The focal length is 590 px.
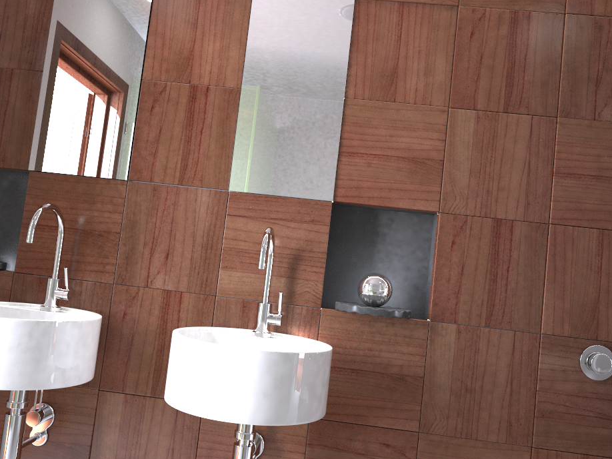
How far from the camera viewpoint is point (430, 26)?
70.7 inches

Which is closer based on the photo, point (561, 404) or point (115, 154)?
point (561, 404)

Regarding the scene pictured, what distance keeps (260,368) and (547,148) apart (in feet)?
3.49

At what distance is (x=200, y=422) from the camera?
68.5 inches

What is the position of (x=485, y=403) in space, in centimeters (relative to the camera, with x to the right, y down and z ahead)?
(51, 50, 170)

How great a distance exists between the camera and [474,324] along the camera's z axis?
5.63 ft

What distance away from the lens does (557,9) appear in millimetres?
1776

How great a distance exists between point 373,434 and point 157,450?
63 centimetres

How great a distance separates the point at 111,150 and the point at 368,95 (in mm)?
805

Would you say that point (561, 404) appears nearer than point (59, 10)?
Yes

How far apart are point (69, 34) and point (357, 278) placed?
1.19 m

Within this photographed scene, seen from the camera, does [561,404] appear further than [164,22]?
No

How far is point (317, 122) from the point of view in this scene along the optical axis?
178 cm

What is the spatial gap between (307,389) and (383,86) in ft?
3.05

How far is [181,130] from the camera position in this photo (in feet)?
5.94

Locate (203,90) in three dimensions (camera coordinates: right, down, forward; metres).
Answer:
(-0.32, -0.43, 1.82)

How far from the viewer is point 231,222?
1780 mm

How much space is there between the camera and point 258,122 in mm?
1794

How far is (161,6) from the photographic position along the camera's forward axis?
6.05 feet

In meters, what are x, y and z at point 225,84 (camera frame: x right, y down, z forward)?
(-0.25, -0.45, 1.81)

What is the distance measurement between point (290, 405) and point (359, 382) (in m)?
0.41
